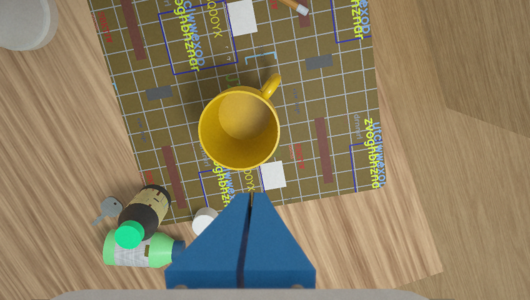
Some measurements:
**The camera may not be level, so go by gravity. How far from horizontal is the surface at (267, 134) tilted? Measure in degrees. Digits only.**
81

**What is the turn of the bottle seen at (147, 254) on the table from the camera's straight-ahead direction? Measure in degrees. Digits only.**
87

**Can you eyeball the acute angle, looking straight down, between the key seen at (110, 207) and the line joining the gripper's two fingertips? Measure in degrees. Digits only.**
42

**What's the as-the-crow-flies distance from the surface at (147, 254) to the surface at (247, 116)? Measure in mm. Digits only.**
226

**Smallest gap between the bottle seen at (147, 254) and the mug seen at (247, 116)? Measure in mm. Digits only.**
154

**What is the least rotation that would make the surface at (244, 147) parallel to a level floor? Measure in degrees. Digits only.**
82

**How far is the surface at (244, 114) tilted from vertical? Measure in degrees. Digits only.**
90

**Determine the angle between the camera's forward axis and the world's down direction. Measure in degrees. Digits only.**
16

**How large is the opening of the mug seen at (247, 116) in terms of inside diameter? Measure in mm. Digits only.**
82

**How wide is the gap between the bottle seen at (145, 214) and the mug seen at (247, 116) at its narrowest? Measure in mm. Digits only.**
111

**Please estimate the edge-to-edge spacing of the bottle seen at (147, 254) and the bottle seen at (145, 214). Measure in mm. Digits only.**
17

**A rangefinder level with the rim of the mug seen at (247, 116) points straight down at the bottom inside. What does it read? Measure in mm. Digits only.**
93

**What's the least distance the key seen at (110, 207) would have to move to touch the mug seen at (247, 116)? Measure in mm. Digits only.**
178

